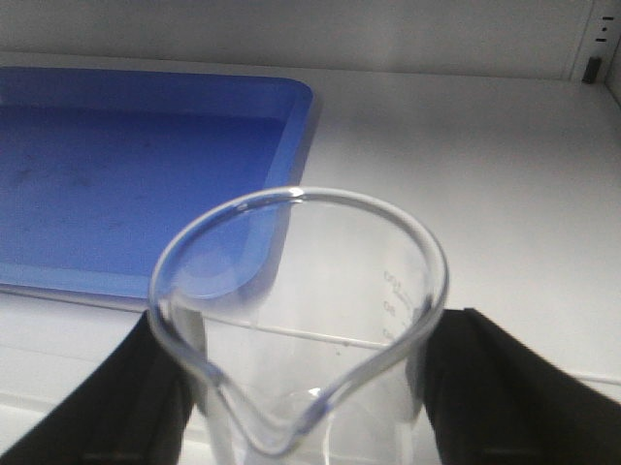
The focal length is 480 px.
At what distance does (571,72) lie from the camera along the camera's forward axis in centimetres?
48.6

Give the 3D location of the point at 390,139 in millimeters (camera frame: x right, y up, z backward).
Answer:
(69, 65, -409)

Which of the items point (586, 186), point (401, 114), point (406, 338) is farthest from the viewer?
point (401, 114)

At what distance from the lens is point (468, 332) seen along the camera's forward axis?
9.5 centimetres

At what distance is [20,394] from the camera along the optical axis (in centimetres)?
23.2

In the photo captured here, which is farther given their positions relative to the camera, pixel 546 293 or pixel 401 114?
pixel 401 114

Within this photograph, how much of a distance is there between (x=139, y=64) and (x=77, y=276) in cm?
37.3

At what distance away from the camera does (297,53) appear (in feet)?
1.747

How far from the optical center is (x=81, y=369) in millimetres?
242

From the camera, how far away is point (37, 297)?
27.9 cm

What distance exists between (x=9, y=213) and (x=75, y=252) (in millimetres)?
73

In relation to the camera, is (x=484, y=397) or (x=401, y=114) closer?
(x=484, y=397)

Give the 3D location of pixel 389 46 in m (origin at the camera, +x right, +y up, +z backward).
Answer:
(0.085, 0.180, -0.510)

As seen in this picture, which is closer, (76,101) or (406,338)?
(406,338)

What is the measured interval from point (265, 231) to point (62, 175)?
20.0 cm

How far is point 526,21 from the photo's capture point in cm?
47.2

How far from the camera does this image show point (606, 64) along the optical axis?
0.471 m

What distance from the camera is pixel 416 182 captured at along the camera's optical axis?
36.0 cm

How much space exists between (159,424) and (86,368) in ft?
0.635

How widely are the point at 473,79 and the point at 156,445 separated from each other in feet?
1.635

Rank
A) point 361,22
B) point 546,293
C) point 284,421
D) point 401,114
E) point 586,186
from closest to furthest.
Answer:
point 284,421, point 546,293, point 586,186, point 401,114, point 361,22

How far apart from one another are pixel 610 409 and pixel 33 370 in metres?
0.255

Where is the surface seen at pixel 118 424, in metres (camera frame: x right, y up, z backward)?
(-0.028, -0.031, -0.072)
